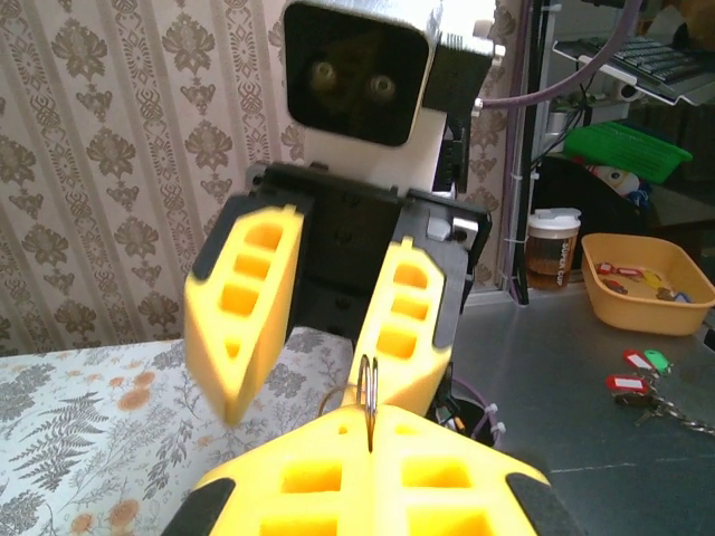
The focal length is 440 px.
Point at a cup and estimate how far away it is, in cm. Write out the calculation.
Pixel: (554, 228)
Opposite edges: (547, 289), (556, 208)
Span in pixels = sqrt((556 - 547)**2 + (289 - 208)**2) = 81 px
Actual span ~ 14.4 cm
Depth = focal length * actual span / span in pixels = 440 * 14.4 / 81 = 78.2 cm
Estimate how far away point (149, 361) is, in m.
0.66
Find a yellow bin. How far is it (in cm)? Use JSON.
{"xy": [637, 307], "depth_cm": 63.2}
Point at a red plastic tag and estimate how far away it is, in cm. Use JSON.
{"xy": [617, 382], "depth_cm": 56.2}
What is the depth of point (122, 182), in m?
0.65
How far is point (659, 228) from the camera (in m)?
1.11
